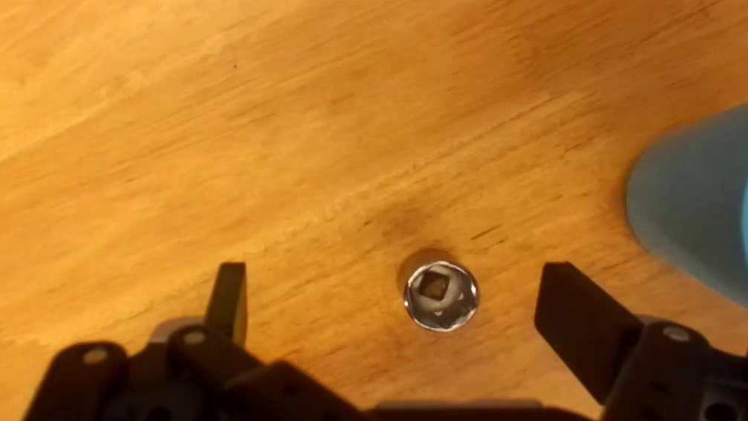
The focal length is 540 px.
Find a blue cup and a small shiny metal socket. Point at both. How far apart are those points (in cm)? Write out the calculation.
Blue cup: pixel (678, 201), depth ~ 16.5 cm
Small shiny metal socket: pixel (440, 292), depth ~ 22.0 cm
Difference across the image ~ 6.7 cm
Depth difference = 22.0 - 16.5 = 5.5 cm
Total distance = sqrt(difference across the image**2 + depth difference**2) = sqrt(6.7**2 + 5.5**2) = 8.7 cm
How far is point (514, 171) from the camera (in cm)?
21.8
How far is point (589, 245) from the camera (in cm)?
21.7
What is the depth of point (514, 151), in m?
0.217
